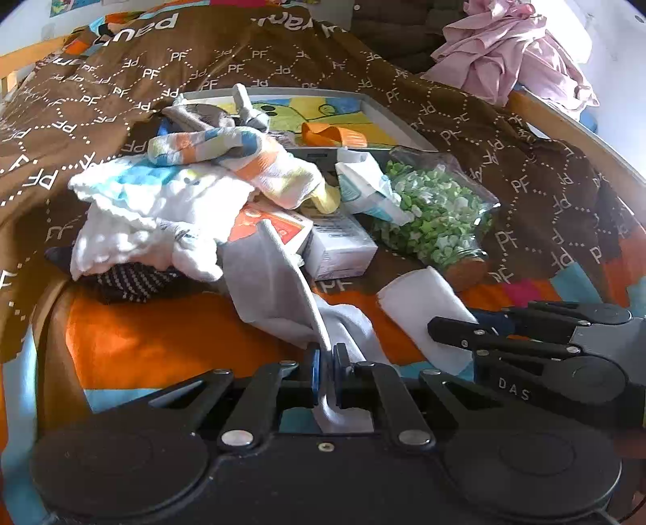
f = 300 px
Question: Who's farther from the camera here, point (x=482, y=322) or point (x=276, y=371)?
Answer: point (x=482, y=322)

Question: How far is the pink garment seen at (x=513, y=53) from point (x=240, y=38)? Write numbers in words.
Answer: sixty centimetres

